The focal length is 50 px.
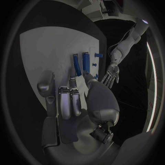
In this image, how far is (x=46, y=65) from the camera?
81mm

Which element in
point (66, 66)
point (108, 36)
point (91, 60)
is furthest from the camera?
point (108, 36)

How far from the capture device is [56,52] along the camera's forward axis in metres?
0.09

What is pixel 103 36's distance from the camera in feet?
1.19

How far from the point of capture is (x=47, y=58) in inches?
3.10

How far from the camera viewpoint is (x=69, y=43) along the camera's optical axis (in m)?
0.11

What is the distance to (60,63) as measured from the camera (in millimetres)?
108

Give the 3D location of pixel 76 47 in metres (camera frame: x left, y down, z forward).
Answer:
(0.018, -0.091, 0.135)

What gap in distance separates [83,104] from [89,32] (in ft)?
1.04

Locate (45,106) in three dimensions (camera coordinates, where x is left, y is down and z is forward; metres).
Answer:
(0.093, 0.050, 0.091)

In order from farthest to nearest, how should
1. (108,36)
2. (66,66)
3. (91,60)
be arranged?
(108,36) > (91,60) > (66,66)

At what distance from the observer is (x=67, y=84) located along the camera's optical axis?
0.14m

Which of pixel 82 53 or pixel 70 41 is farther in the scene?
pixel 82 53

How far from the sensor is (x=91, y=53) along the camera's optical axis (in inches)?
7.97

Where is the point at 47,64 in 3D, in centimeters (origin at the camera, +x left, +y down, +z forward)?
(7.4, -3.2, 8.1)

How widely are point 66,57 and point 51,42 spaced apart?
0.05m

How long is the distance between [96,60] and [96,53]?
3.9 centimetres

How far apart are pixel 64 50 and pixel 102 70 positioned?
0.49 meters

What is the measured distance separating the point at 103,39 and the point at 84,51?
41.4 cm

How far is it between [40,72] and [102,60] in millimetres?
500

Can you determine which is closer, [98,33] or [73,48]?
[73,48]

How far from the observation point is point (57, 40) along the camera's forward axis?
86 mm
